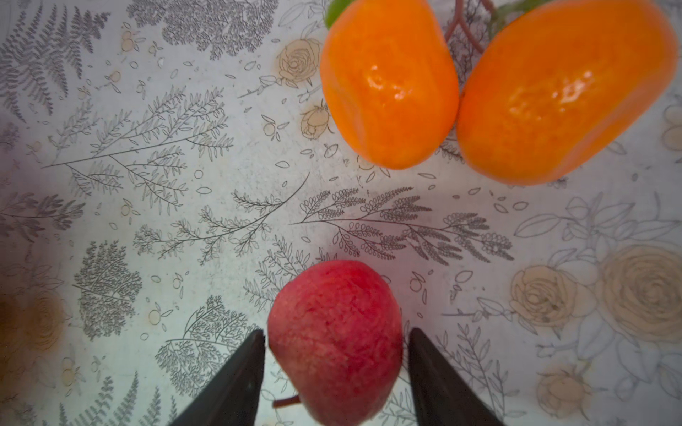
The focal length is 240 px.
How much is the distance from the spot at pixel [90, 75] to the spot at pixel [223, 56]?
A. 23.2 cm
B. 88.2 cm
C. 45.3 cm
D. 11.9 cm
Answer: D
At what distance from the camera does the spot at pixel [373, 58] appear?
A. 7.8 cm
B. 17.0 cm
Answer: A
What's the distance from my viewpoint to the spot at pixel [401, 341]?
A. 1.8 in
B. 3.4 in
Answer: B
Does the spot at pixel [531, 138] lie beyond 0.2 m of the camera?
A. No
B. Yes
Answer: A
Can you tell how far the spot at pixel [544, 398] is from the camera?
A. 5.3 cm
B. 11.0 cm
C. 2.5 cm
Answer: B
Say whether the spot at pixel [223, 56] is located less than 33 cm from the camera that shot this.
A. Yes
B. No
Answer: A
